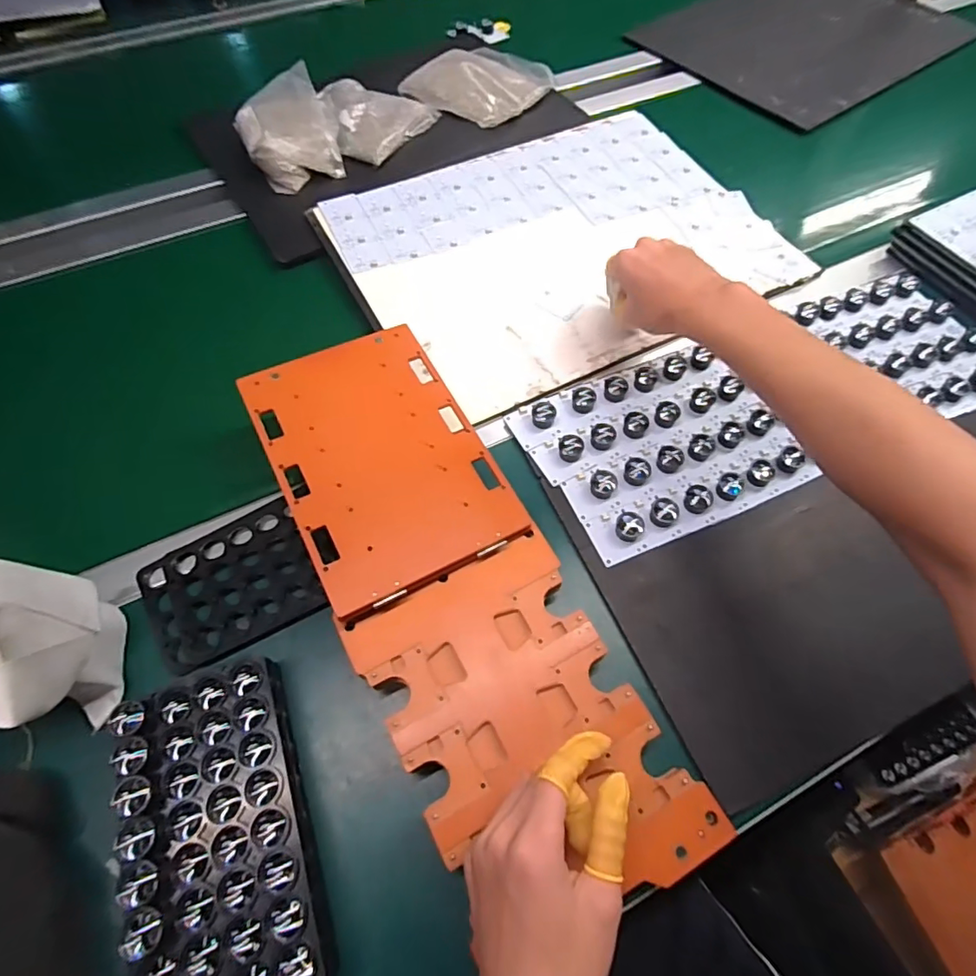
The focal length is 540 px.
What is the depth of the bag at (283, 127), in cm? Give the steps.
Edges: (281, 72), (339, 179)
Real span ≈ 15.7 cm
Span in pixels = √((339 - 281)² + (179 - 72)²) = 122 px
Depth = focal length · real span / span in pixels = 540 · 15.7 / 122 = 69.5 cm
